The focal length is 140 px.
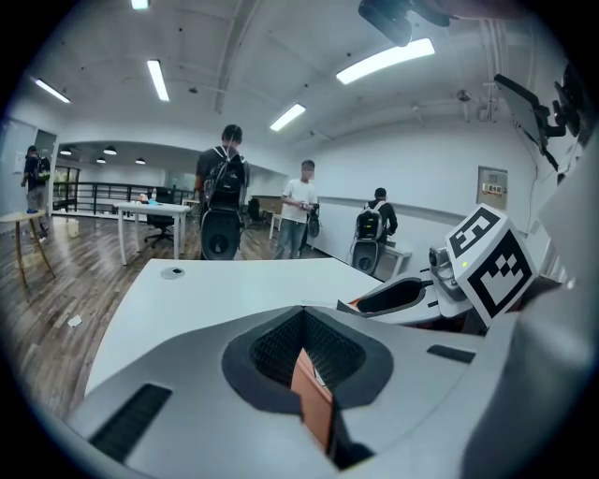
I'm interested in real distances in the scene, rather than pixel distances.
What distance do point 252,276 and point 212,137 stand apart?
4463 mm

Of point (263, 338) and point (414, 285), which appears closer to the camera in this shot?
point (263, 338)

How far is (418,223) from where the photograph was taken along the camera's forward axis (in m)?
1.895

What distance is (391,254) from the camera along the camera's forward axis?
1793 mm

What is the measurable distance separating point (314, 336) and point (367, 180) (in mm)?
3071

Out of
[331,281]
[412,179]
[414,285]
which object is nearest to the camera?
[414,285]

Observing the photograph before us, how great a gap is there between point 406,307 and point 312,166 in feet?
6.872

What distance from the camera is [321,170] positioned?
3.555 metres

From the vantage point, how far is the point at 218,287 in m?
0.310

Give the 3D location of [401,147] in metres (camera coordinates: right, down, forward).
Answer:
(1.796, -1.643, 2.001)

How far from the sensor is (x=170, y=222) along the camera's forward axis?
1896 millimetres

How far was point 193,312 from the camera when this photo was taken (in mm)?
213

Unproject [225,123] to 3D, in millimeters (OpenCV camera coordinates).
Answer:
(-2106, -3157, 2976)

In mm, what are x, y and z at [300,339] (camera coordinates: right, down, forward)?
(-1, 77, 94)

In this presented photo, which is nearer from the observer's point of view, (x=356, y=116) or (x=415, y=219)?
(x=415, y=219)

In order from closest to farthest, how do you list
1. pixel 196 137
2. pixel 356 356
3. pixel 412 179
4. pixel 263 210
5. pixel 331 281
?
pixel 356 356 → pixel 331 281 → pixel 412 179 → pixel 196 137 → pixel 263 210

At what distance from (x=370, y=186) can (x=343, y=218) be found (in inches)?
35.00

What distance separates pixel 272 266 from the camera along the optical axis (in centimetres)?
50.9

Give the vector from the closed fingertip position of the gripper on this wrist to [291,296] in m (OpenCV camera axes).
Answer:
(-0.035, 0.100, 0.244)

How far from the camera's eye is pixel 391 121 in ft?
6.604

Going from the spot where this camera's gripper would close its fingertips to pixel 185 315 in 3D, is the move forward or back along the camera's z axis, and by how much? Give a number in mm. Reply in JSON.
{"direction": "forward", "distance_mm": 87}

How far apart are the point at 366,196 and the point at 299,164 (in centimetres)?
264.8

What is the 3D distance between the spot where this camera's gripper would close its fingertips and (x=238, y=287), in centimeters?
29.0

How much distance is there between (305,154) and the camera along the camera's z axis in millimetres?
4073

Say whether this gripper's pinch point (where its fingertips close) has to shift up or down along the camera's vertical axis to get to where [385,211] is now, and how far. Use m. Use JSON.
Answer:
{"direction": "up", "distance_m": 0.408}

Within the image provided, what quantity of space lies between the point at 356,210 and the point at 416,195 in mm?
1197

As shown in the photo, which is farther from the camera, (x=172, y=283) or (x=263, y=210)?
(x=263, y=210)
